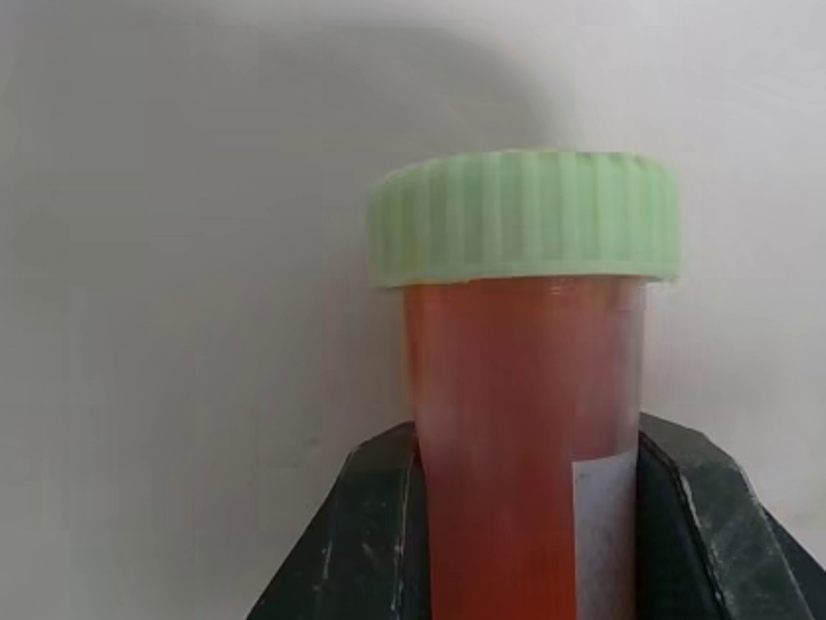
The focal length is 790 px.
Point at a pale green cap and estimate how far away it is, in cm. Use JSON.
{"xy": [516, 214], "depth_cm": 7.1}
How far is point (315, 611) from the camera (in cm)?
6.4
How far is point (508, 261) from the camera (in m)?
0.072
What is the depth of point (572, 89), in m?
0.102
